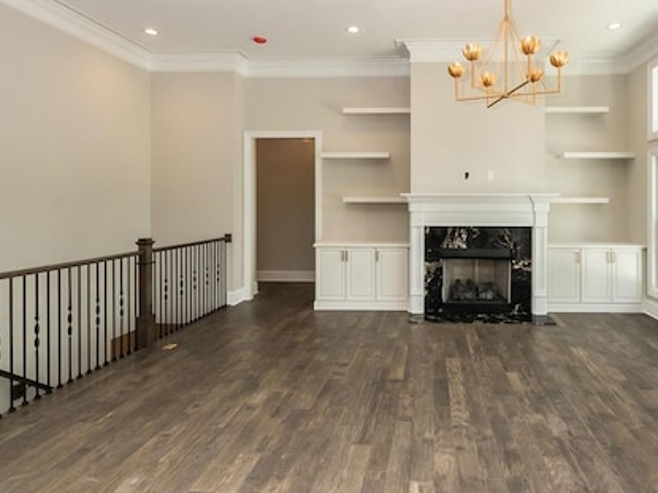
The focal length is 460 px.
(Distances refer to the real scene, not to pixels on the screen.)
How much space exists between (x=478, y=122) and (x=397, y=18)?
1575mm

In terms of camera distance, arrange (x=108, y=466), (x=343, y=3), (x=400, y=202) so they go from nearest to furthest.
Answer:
(x=108, y=466) → (x=343, y=3) → (x=400, y=202)

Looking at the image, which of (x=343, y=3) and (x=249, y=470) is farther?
(x=343, y=3)

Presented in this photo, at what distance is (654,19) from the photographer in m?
4.04

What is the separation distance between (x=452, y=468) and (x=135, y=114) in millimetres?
5381

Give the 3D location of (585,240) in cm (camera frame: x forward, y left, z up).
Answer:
(554, -332, 8)

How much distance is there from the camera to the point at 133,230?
19.7ft

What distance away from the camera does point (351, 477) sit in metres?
2.25

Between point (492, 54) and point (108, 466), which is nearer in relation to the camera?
point (108, 466)

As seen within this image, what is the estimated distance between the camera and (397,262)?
5522 mm

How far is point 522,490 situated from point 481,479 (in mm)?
187

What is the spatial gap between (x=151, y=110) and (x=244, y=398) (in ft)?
14.2

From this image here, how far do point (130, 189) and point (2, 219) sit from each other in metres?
1.72

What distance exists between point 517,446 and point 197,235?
15.6 feet

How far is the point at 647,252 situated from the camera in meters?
4.87

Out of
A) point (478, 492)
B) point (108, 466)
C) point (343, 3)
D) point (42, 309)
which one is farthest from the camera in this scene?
point (42, 309)

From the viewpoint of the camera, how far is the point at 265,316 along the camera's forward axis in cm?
558

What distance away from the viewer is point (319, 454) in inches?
97.5

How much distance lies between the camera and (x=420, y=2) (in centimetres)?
395

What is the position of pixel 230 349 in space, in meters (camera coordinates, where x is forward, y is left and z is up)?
(4.34, 0.84, -0.90)

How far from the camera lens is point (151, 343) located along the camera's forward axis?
15.0 feet

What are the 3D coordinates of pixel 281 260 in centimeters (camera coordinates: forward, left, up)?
(812, 77, -22)

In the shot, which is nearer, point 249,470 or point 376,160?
point 249,470
